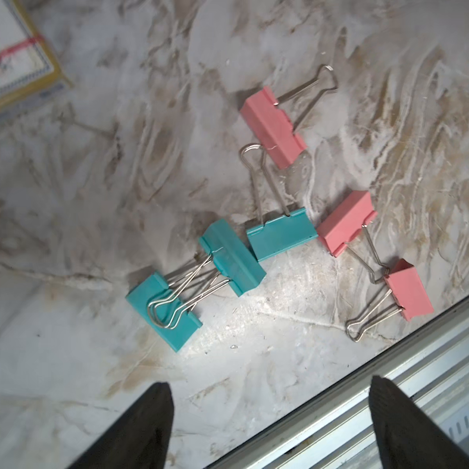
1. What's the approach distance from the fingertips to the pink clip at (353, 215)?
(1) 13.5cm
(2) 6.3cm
1
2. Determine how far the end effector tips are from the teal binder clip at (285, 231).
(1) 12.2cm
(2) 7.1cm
1
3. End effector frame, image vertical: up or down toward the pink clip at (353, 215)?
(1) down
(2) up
2
